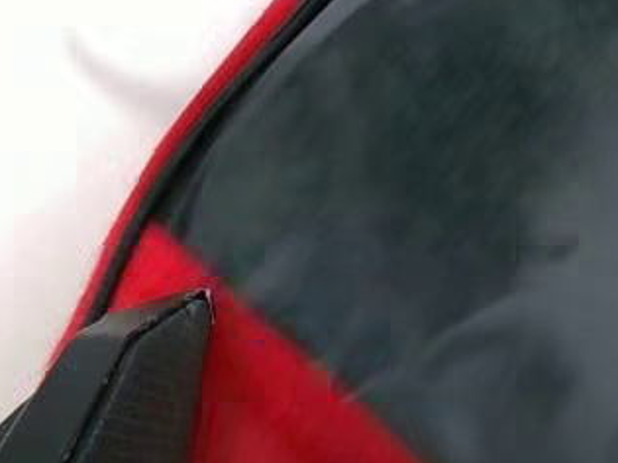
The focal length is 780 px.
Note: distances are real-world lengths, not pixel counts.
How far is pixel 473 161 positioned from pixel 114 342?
2.25 inches

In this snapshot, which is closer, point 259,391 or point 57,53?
point 259,391

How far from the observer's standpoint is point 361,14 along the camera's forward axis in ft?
0.40

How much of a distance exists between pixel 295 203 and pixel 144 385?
0.125ft

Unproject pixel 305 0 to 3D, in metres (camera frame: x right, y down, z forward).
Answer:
(0.000, -0.037, 0.125)

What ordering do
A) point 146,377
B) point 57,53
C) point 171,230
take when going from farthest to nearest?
point 57,53
point 171,230
point 146,377

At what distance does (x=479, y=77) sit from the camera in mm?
115

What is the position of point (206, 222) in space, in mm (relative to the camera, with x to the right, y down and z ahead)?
(-14, -1, 110)

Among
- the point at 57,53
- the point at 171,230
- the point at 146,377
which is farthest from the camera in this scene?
the point at 57,53

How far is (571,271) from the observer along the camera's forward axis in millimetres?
102

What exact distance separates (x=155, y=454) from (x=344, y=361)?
0.03m

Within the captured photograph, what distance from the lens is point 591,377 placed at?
3.74 inches

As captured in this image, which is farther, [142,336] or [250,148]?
[250,148]

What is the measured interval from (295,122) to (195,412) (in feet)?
0.14

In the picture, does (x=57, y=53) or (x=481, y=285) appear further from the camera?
(x=57, y=53)

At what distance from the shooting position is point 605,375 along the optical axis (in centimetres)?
9.5

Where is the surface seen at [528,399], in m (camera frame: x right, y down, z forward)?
(0.028, 0.021, 0.095)

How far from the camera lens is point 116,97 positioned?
0.15m

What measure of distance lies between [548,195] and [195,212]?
0.05 m

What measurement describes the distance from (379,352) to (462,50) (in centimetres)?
4.9

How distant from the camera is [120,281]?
0.12m

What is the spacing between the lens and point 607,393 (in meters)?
0.09

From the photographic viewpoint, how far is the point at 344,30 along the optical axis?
120 millimetres
